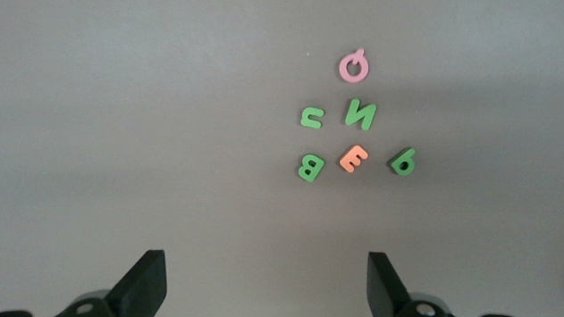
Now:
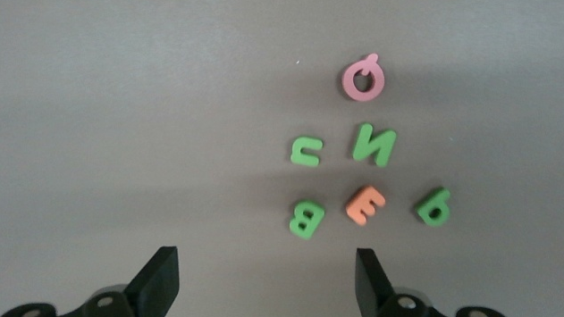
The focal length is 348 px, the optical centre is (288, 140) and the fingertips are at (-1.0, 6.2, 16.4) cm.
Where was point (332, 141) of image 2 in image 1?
[331, 110]
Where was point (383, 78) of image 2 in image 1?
[367, 66]
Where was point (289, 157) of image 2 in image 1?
[299, 122]
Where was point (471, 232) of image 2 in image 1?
[431, 182]
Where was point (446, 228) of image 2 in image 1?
[412, 177]
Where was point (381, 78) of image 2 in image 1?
[366, 66]
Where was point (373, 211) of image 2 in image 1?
[359, 162]
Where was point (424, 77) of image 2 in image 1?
[397, 66]
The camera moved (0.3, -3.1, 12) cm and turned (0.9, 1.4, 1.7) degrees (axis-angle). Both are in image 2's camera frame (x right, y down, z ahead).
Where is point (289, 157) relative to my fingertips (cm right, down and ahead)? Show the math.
In image 1: (299, 122)
Lens distortion: small
Without the rotation = (299, 122) rotated by (-0.9, -1.4, -1.7) degrees = (290, 127)
Shift in y = 127 - 157 = -30 px
Pixels from centre = 127 - 140 = -13 px
Depth = (focal length × move down - pixels from centre × move ahead) / shift = (348 × (-3.1) - (-13) × 12) / (-30) = (-1078.8 - (-156)) / (-30) = -922.8 / (-30) = 30.8 cm
Right of the camera = (x - centre x) × depth / focal length = (289 - 288) × 30.8 / 348 = 0.1 cm
Down from the camera = (y - centre y) × depth / focal length = (157 - 140) × 30.8 / 348 = 1.5 cm
From the fingertips = (right, down, depth) - fingertips = (0.1, 1.5, 30.8) - (-1.0, 6.2, 16.4) = (1.1, -4.7, 14.4) cm
Between the fingers? no
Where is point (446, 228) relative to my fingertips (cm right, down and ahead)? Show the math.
In image 1: (412, 177)
Lens distortion: small
Without the rotation = (412, 177) rotated by (-0.9, -1.4, -1.7) degrees = (404, 179)
Shift in y = 179 - 228 = -49 px
Pixels from centre = 179 - 140 = 39 px
Depth = (focal length × move down - pixels from centre × move ahead) / shift = (348 × (-3.1) - 39 × 12) / (-49) = (-1078.8 - 468) / (-49) = -1546.8 / (-49) = 31.6 cm
Right of the camera ≈ 14.5 cm
Down from the camera ≈ 8.1 cm
From the fingertips = (right, down, depth) - fingertips = (14.5, 8.1, 31.6) - (-1.0, 6.2, 16.4) = (15.5, 1.9, 15.2) cm
Between the fingers? no
